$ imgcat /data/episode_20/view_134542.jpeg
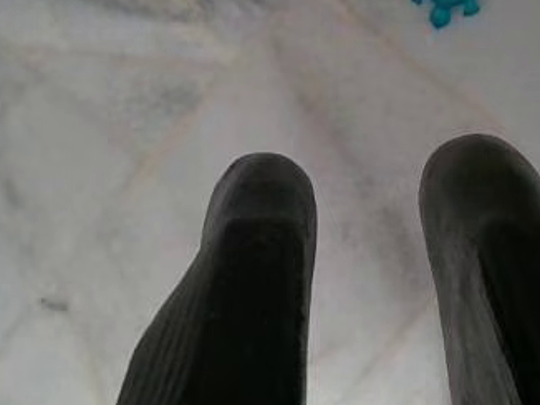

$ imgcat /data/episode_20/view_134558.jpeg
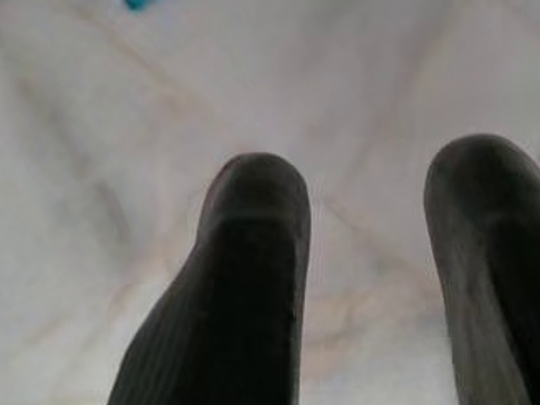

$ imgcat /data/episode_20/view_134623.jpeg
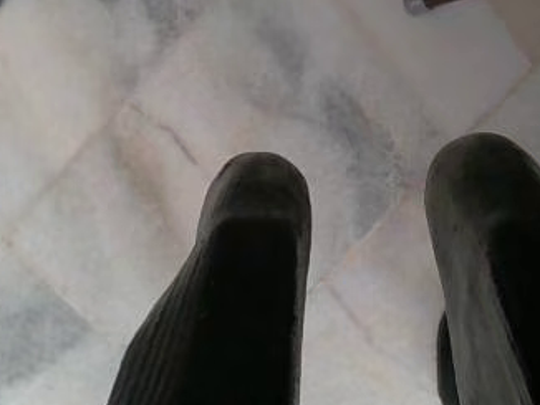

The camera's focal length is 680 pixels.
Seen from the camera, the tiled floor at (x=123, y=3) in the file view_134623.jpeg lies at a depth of 0.741 m.
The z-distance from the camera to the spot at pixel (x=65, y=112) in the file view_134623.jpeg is 0.752 m.
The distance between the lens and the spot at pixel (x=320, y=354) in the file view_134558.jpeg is 0.681 m.
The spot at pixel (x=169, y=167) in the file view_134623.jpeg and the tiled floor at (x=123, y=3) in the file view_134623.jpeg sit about 0.190 m from each other.
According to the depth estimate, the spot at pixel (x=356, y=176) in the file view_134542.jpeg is 0.671 m from the camera.
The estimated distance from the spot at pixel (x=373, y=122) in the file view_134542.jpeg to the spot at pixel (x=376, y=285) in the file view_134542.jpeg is 0.162 m.
